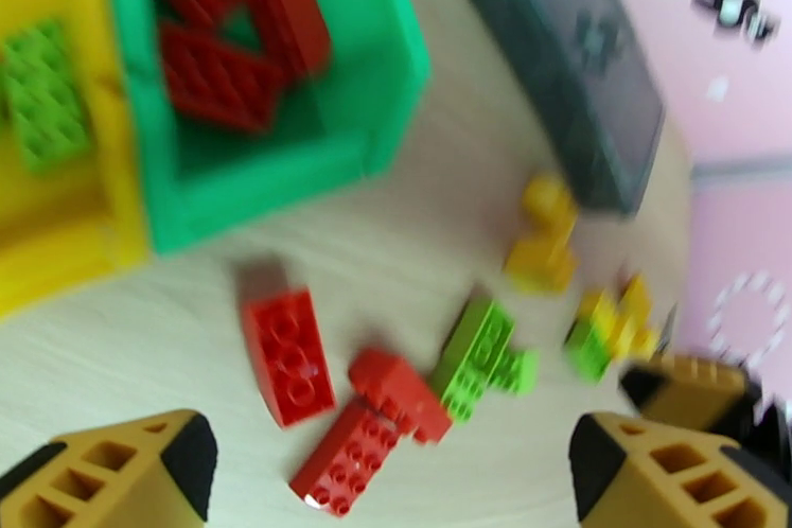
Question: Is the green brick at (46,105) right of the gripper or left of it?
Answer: Left

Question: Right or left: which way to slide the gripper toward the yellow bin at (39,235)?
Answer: Left

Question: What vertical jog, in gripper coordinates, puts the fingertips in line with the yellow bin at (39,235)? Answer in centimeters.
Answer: Up by 2.9 centimetres

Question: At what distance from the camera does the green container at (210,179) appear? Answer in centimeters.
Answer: 15.4 centimetres

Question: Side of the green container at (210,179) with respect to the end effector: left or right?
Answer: Left

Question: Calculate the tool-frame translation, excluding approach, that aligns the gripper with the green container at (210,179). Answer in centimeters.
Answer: Left by 6.7 centimetres; up by 2.7 centimetres

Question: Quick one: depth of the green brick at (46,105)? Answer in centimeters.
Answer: 13.1 centimetres

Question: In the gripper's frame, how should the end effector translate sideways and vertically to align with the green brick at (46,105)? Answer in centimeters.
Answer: Left by 14.0 centimetres; up by 6.5 centimetres

